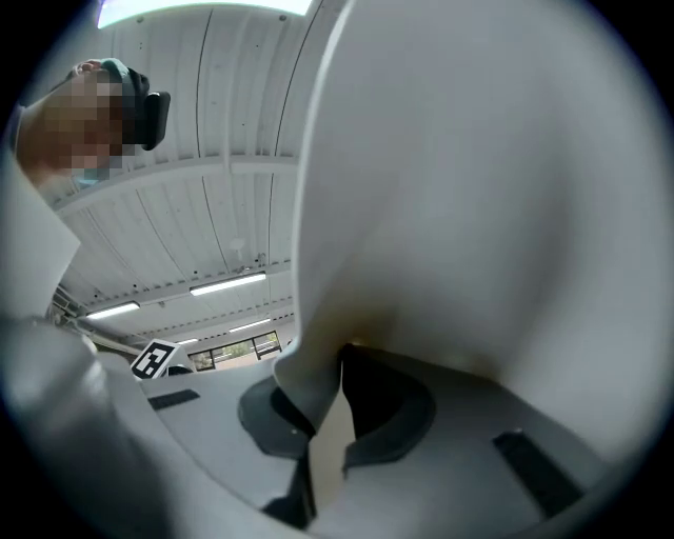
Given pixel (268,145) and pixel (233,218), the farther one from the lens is pixel (233,218).
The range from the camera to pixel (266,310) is 432 cm.
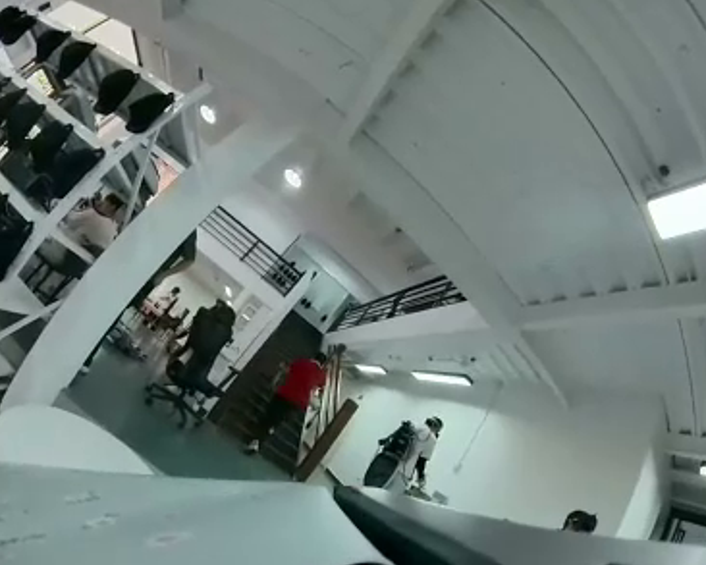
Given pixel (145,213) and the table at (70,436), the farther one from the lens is pixel (145,213).
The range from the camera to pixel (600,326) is 196 cm.
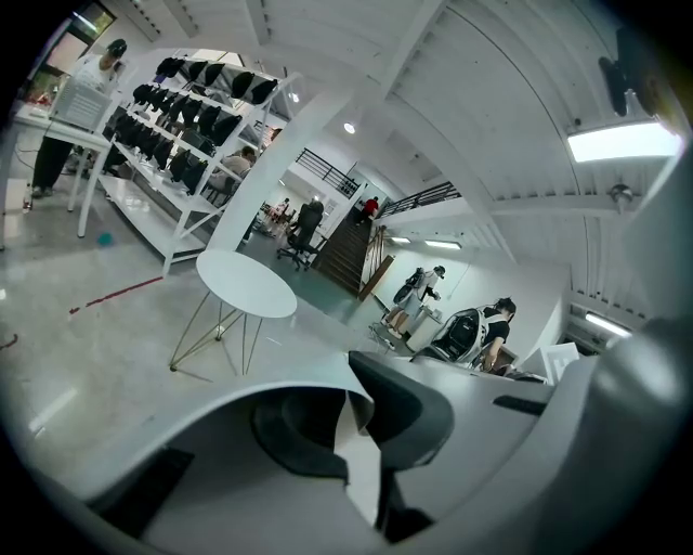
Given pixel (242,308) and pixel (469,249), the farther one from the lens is pixel (469,249).
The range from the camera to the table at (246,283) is 64 cm.
